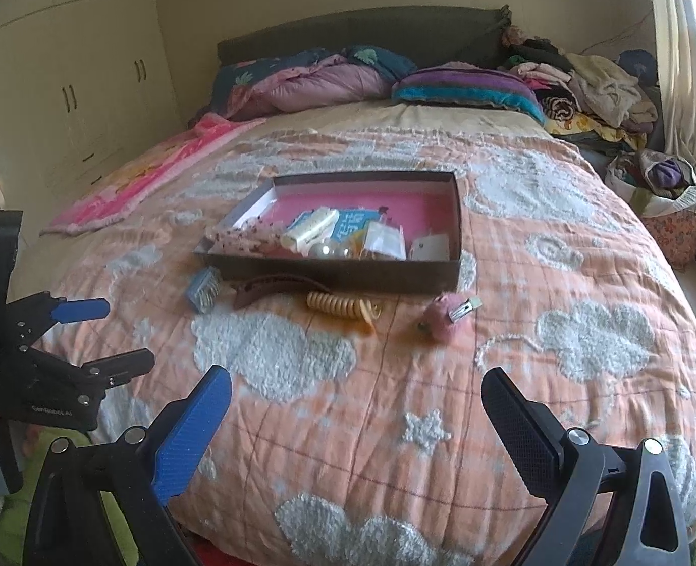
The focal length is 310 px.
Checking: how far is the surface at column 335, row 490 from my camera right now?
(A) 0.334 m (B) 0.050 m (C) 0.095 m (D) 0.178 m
D
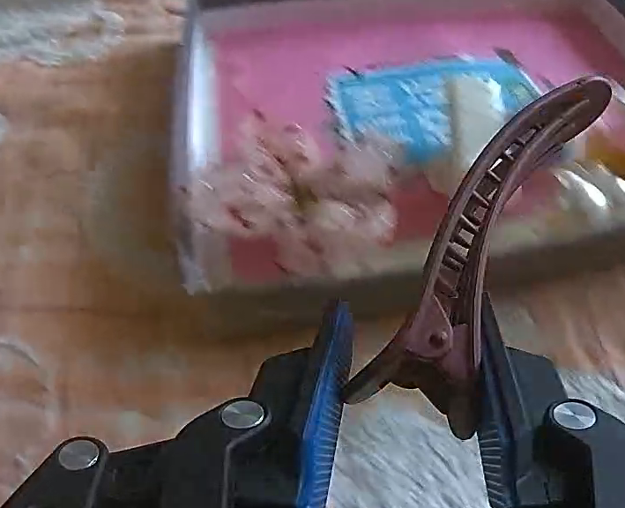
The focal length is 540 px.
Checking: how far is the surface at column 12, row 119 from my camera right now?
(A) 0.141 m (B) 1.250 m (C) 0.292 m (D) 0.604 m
C
